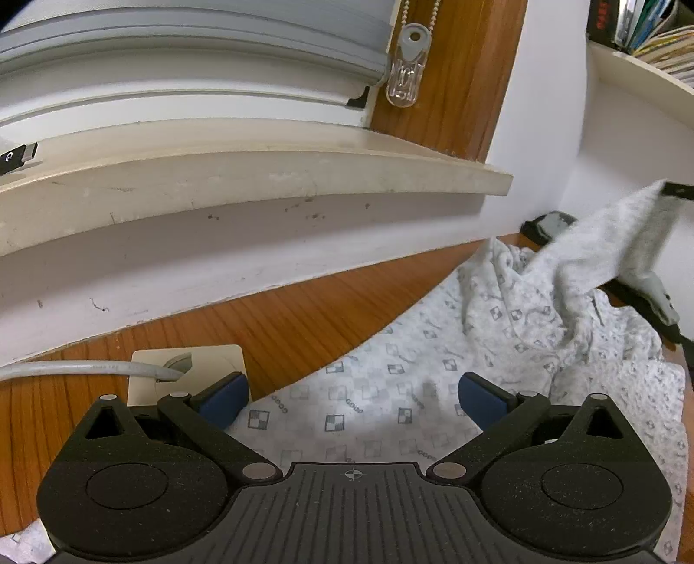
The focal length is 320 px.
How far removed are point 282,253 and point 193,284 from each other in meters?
0.067

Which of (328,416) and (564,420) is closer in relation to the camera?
(564,420)

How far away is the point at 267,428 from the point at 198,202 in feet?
0.336

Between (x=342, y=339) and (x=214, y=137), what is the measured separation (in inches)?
5.62

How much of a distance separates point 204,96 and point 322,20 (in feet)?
0.384

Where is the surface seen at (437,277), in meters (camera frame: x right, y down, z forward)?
(0.082, -0.017, 0.310)

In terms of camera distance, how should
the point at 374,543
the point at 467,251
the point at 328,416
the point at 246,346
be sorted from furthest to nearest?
the point at 467,251
the point at 246,346
the point at 328,416
the point at 374,543

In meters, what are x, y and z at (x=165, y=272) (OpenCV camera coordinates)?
(-0.111, -0.013, 0.169)

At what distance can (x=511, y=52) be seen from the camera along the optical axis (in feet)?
0.769

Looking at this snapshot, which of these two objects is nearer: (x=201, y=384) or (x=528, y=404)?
(x=528, y=404)

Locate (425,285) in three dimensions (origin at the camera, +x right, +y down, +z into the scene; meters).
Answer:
(0.066, -0.008, 0.291)

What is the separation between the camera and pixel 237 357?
0.173 meters

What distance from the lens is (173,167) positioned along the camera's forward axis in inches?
4.22

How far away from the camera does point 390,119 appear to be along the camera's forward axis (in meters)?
0.302

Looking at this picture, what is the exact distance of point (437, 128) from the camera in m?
0.273

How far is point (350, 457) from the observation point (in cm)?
13.0

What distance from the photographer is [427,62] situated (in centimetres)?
24.6

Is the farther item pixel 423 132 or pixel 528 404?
pixel 423 132

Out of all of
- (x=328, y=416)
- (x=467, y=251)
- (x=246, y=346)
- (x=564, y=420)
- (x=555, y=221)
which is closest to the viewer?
(x=564, y=420)

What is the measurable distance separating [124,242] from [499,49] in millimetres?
347

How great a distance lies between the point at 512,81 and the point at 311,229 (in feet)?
0.981

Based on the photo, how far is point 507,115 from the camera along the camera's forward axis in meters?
0.316

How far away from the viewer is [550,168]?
0.517m
